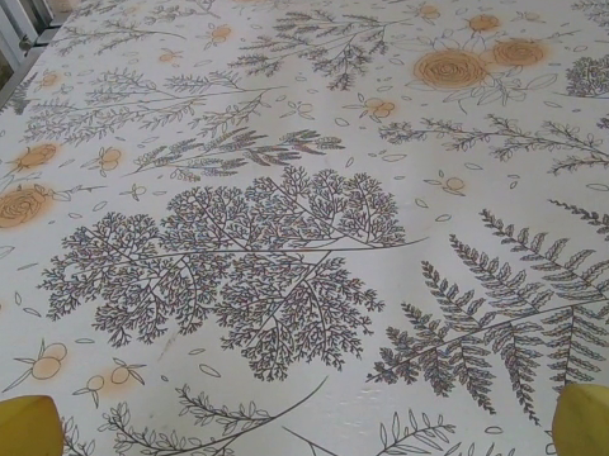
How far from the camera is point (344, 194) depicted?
0.225m

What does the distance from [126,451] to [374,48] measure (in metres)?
0.255

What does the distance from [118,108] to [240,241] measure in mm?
139

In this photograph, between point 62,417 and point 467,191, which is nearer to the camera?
point 62,417

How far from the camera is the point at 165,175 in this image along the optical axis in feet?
0.812

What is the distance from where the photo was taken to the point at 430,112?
25.7 cm

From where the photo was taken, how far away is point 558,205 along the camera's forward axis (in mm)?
207

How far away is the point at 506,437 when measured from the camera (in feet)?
0.489

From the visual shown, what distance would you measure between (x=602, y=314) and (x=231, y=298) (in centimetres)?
13.4

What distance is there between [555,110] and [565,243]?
0.284 feet

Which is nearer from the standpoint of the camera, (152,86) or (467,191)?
(467,191)

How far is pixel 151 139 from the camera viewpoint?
26.8 cm

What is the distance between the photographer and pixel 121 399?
170 millimetres

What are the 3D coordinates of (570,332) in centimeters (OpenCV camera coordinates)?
(9.1, 3.6, 17.0)

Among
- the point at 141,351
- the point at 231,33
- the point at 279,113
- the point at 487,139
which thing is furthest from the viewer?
the point at 231,33

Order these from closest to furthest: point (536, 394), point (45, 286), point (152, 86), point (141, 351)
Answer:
point (536, 394) → point (141, 351) → point (45, 286) → point (152, 86)

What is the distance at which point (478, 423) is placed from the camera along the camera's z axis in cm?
15.3

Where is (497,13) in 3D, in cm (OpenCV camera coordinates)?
(12.3, -13.7, 31.7)

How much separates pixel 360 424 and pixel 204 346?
0.063 m

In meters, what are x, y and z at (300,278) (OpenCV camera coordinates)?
(-0.002, 0.020, 0.197)

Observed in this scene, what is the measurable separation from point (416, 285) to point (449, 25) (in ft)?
0.657

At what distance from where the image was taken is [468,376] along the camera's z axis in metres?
0.163
